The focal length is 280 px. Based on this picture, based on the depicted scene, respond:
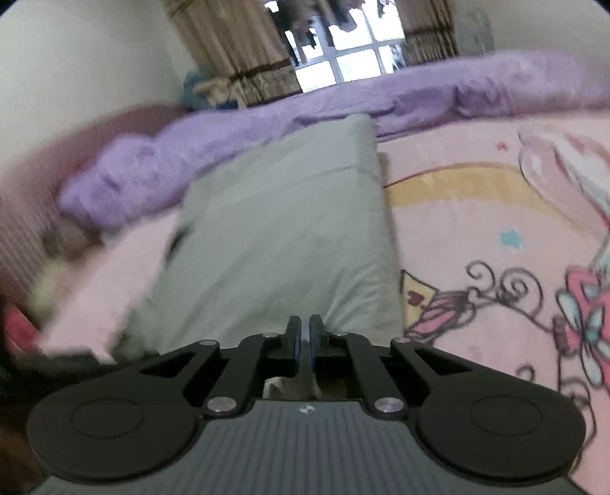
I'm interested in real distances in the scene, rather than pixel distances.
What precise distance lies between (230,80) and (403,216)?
8.067 feet

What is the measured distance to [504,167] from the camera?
0.304 metres

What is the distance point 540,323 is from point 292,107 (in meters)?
0.867

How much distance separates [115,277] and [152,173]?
449mm

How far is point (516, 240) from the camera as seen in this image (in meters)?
0.208

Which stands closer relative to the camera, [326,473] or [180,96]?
[326,473]

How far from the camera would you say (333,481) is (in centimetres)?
3.7

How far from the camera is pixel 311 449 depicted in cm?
4.4

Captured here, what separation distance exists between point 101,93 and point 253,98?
1.283 m

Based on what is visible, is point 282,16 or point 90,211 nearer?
point 90,211

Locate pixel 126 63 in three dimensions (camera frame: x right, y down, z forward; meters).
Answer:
(-1.494, -1.600, 1.560)

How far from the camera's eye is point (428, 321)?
185mm

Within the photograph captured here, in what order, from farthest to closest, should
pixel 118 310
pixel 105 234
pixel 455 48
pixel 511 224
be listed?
pixel 455 48 > pixel 105 234 > pixel 118 310 > pixel 511 224

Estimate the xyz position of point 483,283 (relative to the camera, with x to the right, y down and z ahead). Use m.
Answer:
(0.135, 0.019, 0.191)

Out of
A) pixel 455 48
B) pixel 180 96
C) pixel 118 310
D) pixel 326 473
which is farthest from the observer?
pixel 180 96

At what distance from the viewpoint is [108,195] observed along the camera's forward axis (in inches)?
29.62

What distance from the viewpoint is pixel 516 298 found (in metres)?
0.166

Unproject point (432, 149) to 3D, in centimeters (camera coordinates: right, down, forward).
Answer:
(20.2, -17.8, 41.1)

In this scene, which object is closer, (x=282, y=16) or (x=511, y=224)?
(x=511, y=224)

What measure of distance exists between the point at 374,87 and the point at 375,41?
3173mm

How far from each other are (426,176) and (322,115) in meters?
0.366

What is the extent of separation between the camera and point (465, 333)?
0.543 feet

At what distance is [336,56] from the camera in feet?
9.984
